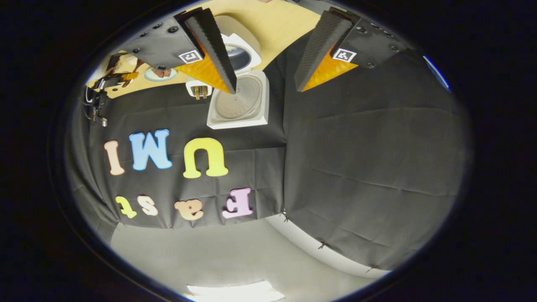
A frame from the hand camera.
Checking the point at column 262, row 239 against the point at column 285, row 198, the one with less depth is the point at column 285, row 198.
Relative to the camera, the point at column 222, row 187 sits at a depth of 102.5 centimetres.
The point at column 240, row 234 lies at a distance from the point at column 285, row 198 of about 186.9 centimetres.
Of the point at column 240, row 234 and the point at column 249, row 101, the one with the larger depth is the point at column 240, row 234.
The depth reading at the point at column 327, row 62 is 7.6 centimetres.
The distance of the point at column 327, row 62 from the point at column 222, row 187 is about 112.4 centimetres.
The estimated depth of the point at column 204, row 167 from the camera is 91.9 centimetres.
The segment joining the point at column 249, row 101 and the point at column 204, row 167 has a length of 71.3 centimetres.
